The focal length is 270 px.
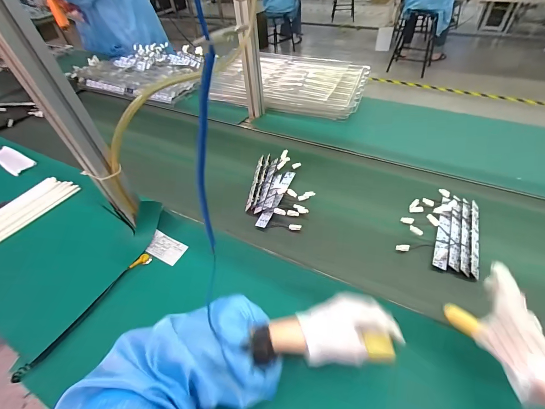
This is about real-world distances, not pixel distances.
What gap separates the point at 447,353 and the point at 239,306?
1.093 feet

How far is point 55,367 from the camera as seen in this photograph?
49.5 cm

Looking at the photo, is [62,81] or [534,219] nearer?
[62,81]

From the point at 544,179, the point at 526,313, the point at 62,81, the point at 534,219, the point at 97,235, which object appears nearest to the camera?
the point at 526,313

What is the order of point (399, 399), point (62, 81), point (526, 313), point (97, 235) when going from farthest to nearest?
point (97, 235) → point (399, 399) → point (62, 81) → point (526, 313)

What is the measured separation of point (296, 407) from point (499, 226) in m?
0.661

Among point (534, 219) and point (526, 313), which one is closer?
point (526, 313)

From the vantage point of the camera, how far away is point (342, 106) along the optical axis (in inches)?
33.86

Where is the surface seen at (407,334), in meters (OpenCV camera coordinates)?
(0.225, 0.215, 0.457)

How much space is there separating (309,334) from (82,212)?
89.1 cm

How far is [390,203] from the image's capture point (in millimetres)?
638

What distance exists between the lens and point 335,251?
1.883ft

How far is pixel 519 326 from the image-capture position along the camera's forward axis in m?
0.320

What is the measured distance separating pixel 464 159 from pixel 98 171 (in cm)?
98.5

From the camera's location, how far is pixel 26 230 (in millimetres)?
749

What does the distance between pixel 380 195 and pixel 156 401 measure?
1.896ft

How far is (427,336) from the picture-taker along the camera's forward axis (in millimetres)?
448

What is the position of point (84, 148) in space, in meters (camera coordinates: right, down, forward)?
(-0.304, -0.092, 0.445)

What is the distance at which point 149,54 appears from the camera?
1.248 m

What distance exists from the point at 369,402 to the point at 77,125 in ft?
2.028

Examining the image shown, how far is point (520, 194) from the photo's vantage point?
666 millimetres

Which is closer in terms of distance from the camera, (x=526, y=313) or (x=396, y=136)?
(x=526, y=313)

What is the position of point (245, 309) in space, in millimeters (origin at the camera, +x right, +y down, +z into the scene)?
(-41, 157, 418)
